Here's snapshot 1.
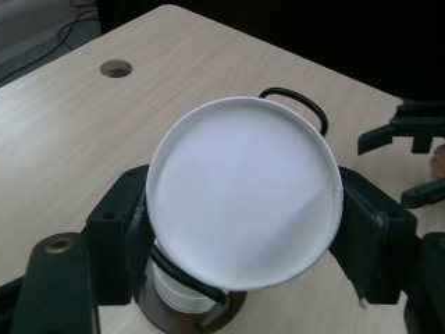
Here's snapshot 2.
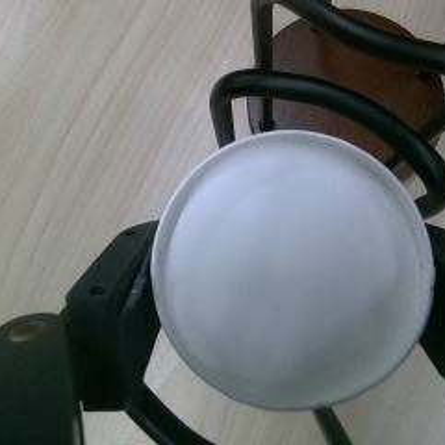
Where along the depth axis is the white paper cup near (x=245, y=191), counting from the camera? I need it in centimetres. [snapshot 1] Its depth is about 8.5 cm.
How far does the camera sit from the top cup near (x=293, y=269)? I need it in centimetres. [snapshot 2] I'd estimate 7.9 cm.
